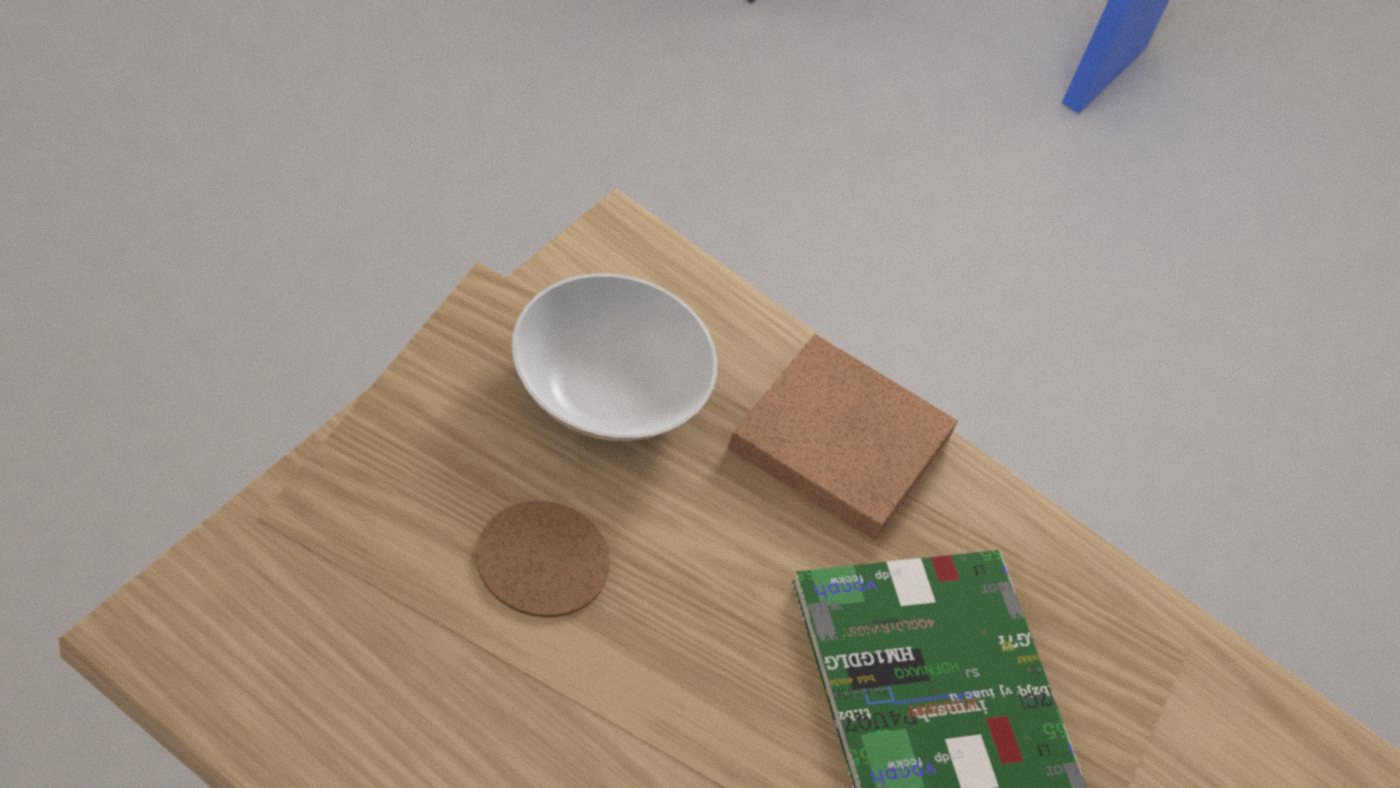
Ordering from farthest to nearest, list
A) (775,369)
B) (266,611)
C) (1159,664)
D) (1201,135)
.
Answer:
(1201,135)
(775,369)
(1159,664)
(266,611)

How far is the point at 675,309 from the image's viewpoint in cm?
160.1

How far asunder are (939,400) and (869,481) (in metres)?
1.278

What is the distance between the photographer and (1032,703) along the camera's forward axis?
4.844 ft

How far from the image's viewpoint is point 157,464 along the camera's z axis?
8.293ft

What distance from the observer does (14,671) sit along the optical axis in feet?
7.648

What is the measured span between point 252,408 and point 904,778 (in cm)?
139.2

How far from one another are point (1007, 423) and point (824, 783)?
1451 mm

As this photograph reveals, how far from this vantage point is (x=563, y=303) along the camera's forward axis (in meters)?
1.595

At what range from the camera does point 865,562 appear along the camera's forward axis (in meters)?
1.539

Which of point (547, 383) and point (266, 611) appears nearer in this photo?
point (266, 611)

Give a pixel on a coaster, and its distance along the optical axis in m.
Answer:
(543, 559), 1.483 m

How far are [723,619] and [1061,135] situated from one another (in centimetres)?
185.9

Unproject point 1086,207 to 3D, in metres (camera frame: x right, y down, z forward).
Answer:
(0.572, -0.276, 3.096)

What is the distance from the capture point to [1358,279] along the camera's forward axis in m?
3.113

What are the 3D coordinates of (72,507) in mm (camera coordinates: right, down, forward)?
(-741, 134, 2470)

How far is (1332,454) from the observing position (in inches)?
113.93

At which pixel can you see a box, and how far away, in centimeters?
(843,436), 157.8 centimeters

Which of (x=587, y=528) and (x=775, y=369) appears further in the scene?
(x=775, y=369)
